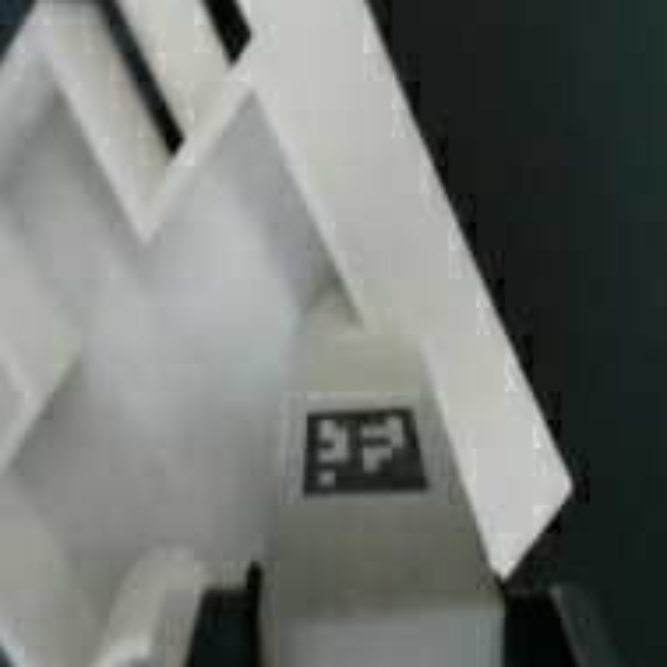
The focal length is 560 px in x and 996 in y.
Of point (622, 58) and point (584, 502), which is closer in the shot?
point (622, 58)

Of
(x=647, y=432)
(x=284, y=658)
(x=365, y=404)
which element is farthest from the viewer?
(x=647, y=432)

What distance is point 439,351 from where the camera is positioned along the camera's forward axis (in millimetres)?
129

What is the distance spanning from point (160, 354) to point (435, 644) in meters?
0.110

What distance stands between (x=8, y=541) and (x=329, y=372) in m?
0.096

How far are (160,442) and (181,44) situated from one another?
0.065 meters

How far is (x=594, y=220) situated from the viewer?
0.155 m

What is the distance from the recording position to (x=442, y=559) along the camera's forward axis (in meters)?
0.070

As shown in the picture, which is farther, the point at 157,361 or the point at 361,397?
the point at 157,361

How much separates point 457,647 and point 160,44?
0.103 meters

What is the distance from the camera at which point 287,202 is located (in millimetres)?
151

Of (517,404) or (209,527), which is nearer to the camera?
(517,404)

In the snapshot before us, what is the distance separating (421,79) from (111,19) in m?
0.080

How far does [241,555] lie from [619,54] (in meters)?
0.132

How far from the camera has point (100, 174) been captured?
0.148 metres

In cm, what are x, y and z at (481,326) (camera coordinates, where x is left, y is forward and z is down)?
(-3.4, 12.8, -0.1)

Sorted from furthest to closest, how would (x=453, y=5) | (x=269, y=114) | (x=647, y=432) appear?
(x=647, y=432) > (x=453, y=5) > (x=269, y=114)

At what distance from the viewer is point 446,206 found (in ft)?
0.406

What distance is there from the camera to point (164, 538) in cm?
16.6

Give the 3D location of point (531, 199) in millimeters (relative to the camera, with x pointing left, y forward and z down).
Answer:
(-55, 154, -21)

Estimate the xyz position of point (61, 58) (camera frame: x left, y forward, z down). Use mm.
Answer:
(58, 121, -33)

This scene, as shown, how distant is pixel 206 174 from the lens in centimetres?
14.9

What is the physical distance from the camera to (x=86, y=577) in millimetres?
167
